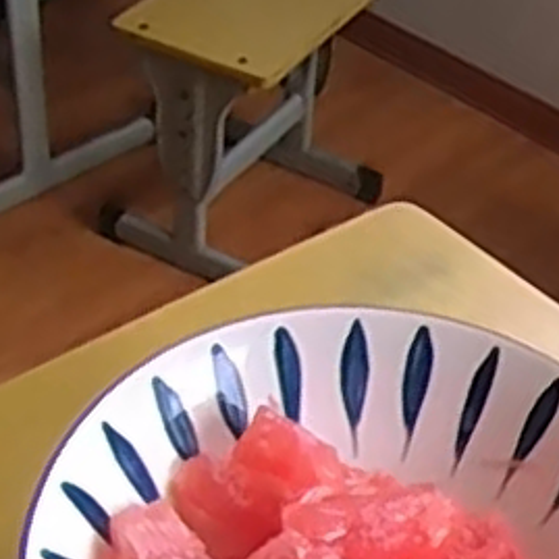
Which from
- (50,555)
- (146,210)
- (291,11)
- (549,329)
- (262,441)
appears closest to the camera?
(50,555)

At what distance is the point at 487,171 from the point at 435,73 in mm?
185

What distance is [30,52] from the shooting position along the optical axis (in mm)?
1570

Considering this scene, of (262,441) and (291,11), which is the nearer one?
(262,441)

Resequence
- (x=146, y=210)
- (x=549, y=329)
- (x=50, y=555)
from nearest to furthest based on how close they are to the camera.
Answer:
(x=50, y=555) < (x=549, y=329) < (x=146, y=210)

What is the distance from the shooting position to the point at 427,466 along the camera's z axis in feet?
1.382

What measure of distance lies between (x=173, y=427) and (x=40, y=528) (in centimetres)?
6.6

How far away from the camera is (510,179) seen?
1859 mm

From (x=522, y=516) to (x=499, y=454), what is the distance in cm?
2.3

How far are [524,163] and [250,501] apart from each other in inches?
60.67

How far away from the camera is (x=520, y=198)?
186.3cm

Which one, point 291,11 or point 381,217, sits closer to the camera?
point 381,217

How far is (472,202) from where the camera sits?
6.148 feet

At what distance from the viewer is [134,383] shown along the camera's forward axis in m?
0.390

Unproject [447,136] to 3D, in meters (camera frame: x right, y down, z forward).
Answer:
(0.273, -0.232, 1.865)

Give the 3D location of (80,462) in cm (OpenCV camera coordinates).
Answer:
(-6.2, 5.6, 36.8)

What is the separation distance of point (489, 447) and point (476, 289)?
0.140 meters

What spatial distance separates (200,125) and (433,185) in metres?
0.544

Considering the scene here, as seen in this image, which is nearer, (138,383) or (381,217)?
(138,383)

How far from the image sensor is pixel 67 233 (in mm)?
1637

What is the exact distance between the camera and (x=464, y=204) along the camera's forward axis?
6.161 feet

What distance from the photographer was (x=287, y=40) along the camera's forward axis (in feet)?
4.756

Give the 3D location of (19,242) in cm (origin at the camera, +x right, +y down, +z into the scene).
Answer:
(-35.4, -5.2, 160.9)
